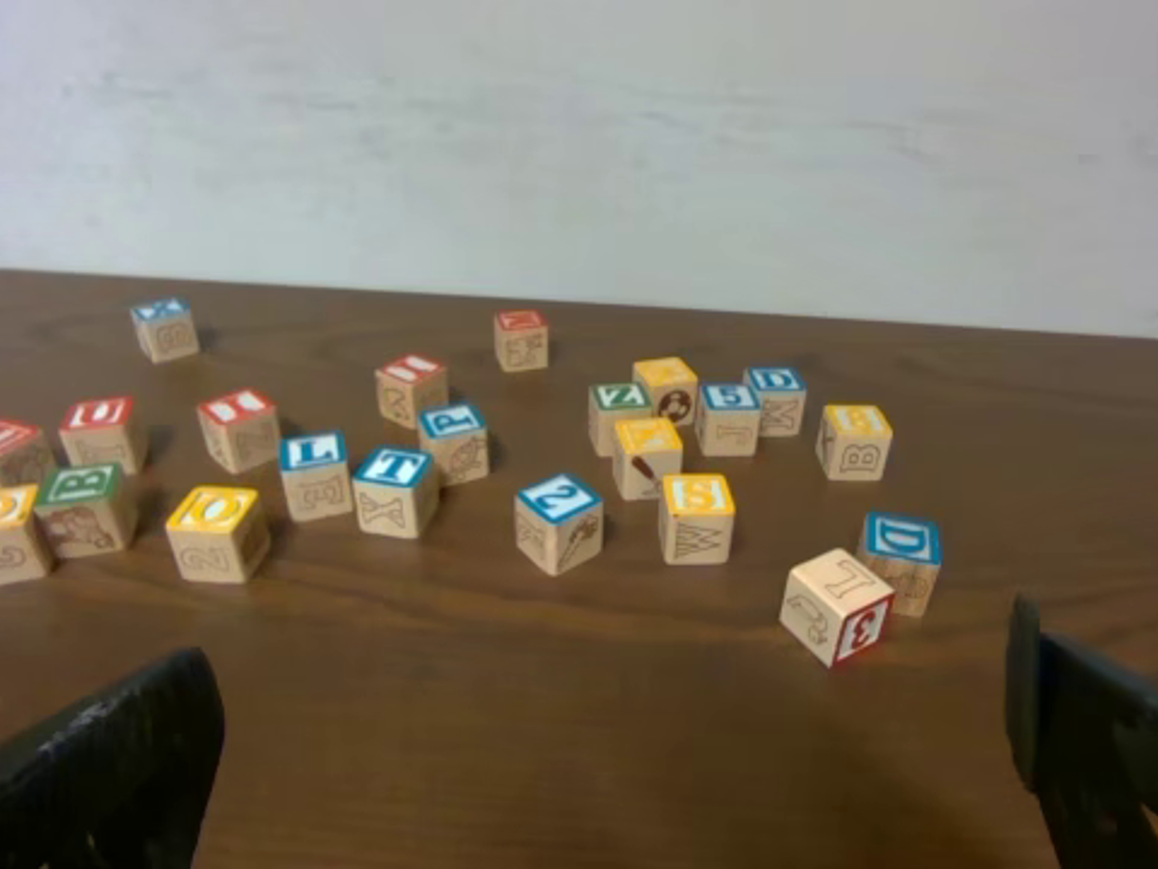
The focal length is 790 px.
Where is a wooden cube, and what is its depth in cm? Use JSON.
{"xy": [838, 599], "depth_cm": 30.3}
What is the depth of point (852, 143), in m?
0.545
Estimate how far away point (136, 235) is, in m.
0.619
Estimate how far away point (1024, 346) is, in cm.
58.0
